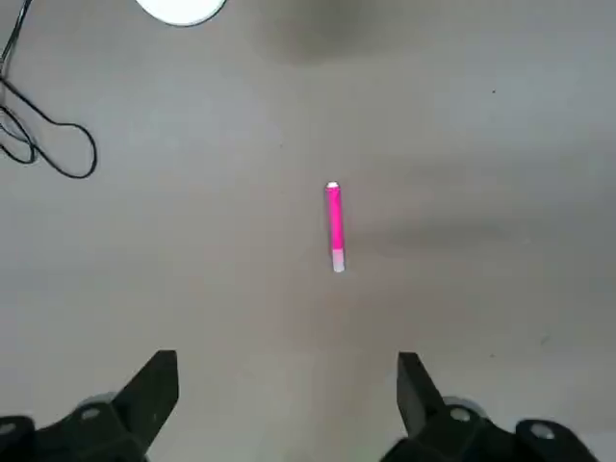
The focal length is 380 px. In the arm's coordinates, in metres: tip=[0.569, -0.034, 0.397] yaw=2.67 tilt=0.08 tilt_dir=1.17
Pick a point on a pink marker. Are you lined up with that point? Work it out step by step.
Pink marker: pixel (334, 201)
Going straight down, the gripper lands at: (307, 213)
Gap right in the image ≈ 0.040 m
Gap up in the image ≈ 0.018 m
Image right, in the arm's axes = (cos(yaw), sin(yaw)) = (cos(2.67), sin(2.67)) = (-0.891, 0.454)
Image up, in the arm's axes = (-sin(yaw), cos(yaw)) = (-0.454, -0.891)
Move = gap right × image right + gap up × image up = 0.040 × (-0.891, 0.454) + 0.018 × (-0.454, -0.891) = (-0.044, 0.002) m
Goal = tip + move = (0.569, -0.034) + (-0.044, 0.002) = (0.525, -0.032) m
Length of the move = √((-0.044)² + 0.002²) = 0.044 m
Lined up (within 0.02 m)? 0.044 ≥ 0.02, so no
